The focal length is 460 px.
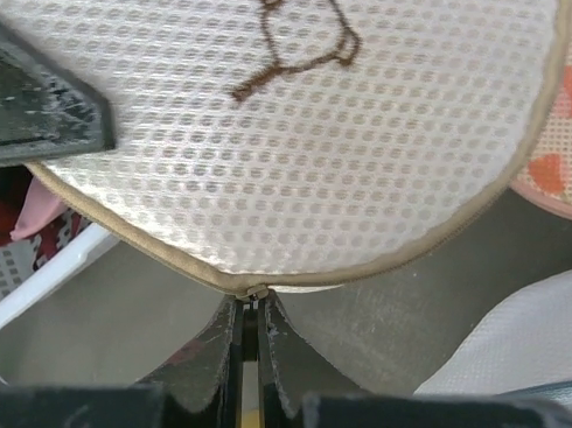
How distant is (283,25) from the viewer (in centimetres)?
12.4

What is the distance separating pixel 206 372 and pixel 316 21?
96mm

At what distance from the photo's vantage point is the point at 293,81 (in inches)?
4.92

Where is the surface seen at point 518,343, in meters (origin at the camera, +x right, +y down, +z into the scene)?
(0.119, 0.066, 0.235)

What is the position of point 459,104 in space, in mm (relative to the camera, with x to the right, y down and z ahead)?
(49, -31, 134)

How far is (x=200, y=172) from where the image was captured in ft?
0.400

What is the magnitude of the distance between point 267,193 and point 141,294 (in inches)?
12.24

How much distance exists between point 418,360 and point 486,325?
58mm

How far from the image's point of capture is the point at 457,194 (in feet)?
0.438

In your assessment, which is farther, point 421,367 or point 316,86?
point 421,367

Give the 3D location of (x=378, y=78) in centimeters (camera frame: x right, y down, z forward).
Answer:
(2.6, -3.7, 12.9)

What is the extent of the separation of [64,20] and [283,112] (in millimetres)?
60

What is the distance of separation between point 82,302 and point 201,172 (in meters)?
0.365

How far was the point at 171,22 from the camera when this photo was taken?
0.390 ft

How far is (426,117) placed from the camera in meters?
0.132

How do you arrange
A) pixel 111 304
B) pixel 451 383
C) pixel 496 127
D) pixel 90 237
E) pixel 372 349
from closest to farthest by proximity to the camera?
pixel 496 127
pixel 451 383
pixel 90 237
pixel 372 349
pixel 111 304

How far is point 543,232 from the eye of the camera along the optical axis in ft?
0.923

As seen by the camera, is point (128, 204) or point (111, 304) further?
point (111, 304)

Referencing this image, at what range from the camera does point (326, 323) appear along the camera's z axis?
331 mm

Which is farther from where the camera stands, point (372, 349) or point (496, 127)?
point (372, 349)

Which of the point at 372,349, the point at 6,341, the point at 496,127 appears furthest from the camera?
the point at 6,341

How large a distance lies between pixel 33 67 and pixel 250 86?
0.176ft

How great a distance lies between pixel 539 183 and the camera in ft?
0.836
